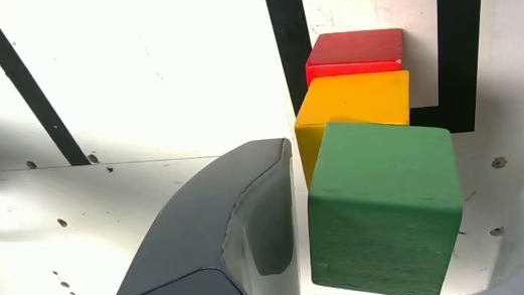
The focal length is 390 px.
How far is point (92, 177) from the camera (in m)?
0.309
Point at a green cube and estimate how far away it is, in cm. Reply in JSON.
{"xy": [381, 209], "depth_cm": 10.0}
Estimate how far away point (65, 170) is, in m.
0.310
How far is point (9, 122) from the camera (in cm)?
29.0
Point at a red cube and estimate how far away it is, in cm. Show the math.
Pixel: (355, 44)
Edge pixels: (306, 60), (403, 44)
Apparent size = sqrt((403 - 306)**2 + (60 - 44)**2) = 98 px
Actual size ~ 4.3 cm
Distance = focal length * actual size / apparent size = 390 * 4.3 / 98 = 17.1 cm
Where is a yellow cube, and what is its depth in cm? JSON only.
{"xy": [355, 104], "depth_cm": 14.6}
